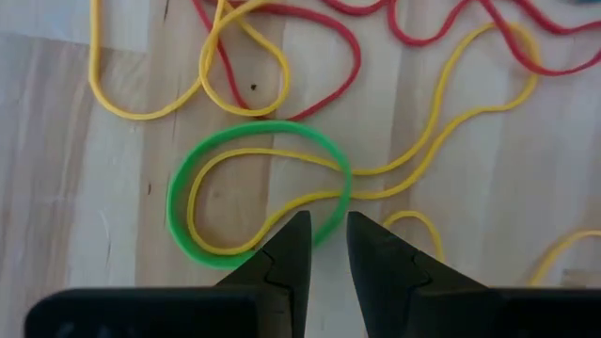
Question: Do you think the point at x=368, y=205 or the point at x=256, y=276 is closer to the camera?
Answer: The point at x=256, y=276.

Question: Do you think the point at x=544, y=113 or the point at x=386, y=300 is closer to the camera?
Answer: The point at x=386, y=300.

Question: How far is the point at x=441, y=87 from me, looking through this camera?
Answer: 11.4 cm.

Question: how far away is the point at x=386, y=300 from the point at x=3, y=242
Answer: 11.8 cm.

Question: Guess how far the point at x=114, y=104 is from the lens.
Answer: 9.8 cm.

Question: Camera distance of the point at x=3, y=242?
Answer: 9.7 cm.

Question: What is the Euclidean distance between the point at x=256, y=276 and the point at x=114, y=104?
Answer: 7.6 cm.

